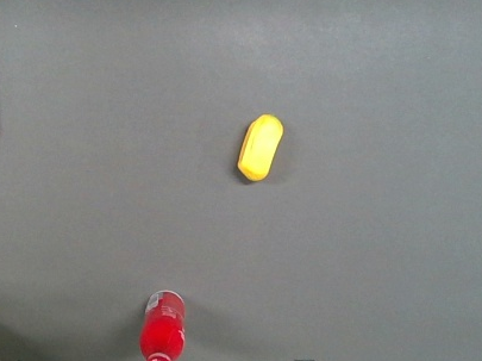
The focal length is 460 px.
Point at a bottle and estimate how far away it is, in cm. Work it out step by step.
Pixel: (161, 340)
Opposite edges: (141, 338), (184, 339)
Apparent span = sqrt((184 - 141)^2 + (339 - 338)^2) = 43 px
Actual span ≈ 4.8 cm
Depth = focal length * actual span / apparent span = 460 * 4.8 / 43 = 51.3 cm
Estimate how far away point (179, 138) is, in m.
0.595
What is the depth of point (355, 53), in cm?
58.0
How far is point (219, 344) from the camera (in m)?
0.643
